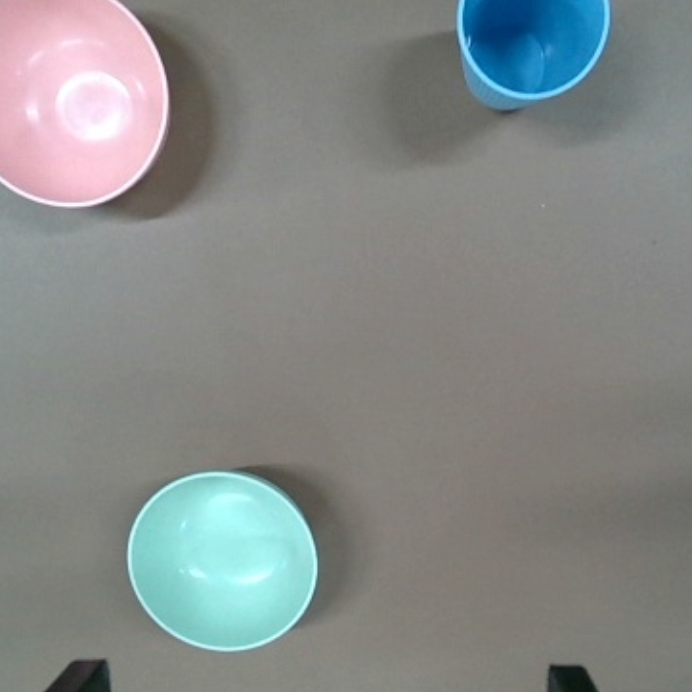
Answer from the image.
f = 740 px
The green bowl at (220, 553): how wide? In centimeters, please. Leave out the unit. 13.5
I'd like the distance from the camera to the blue cup at (536, 6). In centimeters, please. Leave out the unit. 46.2
Tell me the distance from the viewpoint to the green bowl at (220, 553). In centimeters, please. Leave out the unit. 57.6
